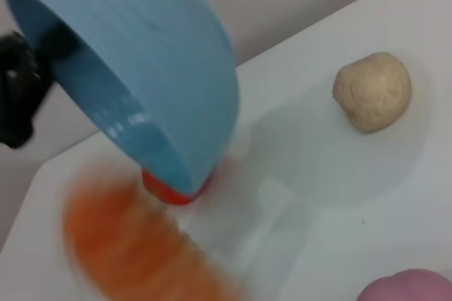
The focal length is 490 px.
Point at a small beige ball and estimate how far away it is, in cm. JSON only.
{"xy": [371, 91], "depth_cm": 35.3}
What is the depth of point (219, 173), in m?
0.504
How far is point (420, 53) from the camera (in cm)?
39.0
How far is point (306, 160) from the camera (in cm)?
42.1
